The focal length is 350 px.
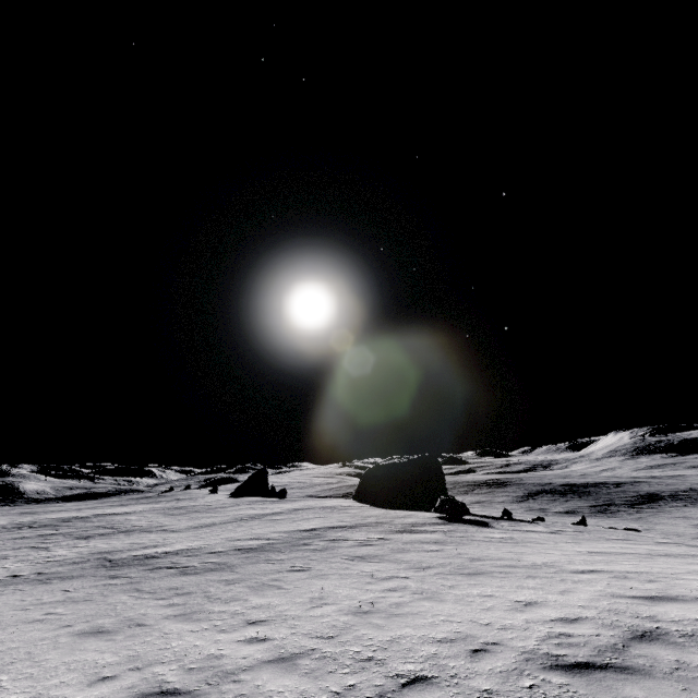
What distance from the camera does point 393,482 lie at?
4322 cm

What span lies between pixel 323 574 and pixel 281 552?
185 inches

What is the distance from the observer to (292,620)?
741 cm

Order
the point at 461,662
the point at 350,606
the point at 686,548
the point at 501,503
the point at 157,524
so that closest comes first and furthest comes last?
1. the point at 461,662
2. the point at 350,606
3. the point at 686,548
4. the point at 157,524
5. the point at 501,503

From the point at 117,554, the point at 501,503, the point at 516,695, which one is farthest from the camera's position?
the point at 501,503

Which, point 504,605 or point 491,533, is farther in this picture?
point 491,533

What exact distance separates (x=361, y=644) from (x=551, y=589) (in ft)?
17.3

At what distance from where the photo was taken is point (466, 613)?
709 centimetres

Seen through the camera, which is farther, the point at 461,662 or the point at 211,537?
the point at 211,537

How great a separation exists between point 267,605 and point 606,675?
6955 millimetres

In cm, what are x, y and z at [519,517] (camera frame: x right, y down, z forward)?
(2410, 2379, 4928)

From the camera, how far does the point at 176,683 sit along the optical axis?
202 inches

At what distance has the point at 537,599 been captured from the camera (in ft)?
25.2

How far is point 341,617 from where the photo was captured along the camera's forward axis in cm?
733

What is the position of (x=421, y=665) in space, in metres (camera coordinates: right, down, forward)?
(1.07, 4.66, 5.13)

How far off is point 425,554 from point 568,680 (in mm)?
9238

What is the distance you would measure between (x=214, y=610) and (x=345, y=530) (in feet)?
42.7

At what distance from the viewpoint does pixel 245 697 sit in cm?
461

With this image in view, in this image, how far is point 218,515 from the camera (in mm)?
35594

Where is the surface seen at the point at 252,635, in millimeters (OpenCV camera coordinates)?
(-1859, 5515, 6723)

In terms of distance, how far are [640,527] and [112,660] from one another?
59005mm

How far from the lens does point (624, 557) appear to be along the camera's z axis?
11.9 meters

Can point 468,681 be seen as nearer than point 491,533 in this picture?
Yes
